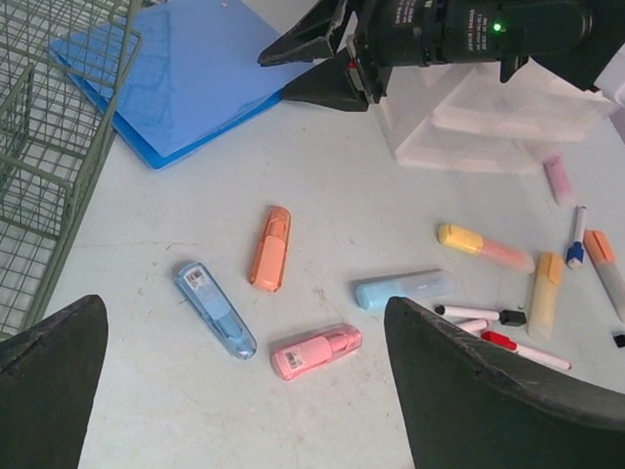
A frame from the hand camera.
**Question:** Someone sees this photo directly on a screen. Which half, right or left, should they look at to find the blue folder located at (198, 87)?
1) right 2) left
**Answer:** 2

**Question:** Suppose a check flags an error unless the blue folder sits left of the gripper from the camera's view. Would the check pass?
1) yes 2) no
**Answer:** 1

